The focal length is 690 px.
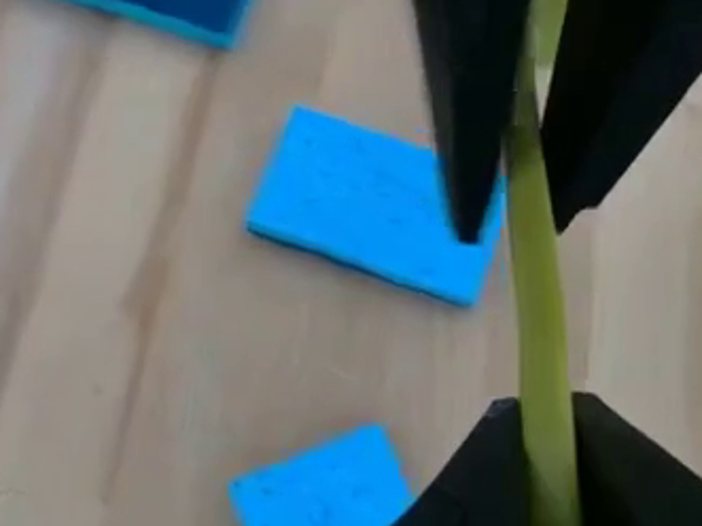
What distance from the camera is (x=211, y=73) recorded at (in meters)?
0.329

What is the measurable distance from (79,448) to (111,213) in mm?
96

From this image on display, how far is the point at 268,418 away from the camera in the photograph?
0.282 m

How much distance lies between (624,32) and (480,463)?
0.061 m

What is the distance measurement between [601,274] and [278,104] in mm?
169

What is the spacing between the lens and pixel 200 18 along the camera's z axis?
327mm

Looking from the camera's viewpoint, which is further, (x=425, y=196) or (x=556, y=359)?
(x=425, y=196)

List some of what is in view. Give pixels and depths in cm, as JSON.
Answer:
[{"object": "handle", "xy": [537, 346], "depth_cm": 8.7}]

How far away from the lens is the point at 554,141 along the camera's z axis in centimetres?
10.4

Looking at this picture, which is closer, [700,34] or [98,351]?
[700,34]

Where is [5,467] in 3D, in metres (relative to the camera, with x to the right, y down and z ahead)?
(-0.126, 0.076, 0.272)

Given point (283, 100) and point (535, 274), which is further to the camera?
point (283, 100)

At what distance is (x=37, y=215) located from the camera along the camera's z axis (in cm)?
30.2

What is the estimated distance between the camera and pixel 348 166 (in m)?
0.303

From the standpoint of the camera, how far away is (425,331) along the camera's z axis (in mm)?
297

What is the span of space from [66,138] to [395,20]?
160 millimetres

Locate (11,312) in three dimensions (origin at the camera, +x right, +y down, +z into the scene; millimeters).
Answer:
(-130, 20, 290)

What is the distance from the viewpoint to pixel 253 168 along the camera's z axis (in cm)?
31.5
